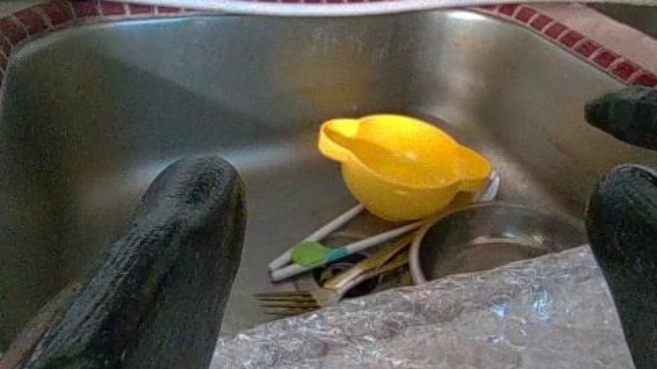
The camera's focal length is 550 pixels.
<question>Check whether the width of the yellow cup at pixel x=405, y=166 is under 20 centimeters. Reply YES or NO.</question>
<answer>YES.</answer>
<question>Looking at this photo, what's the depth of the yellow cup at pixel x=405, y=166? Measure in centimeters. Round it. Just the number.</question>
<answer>47</answer>
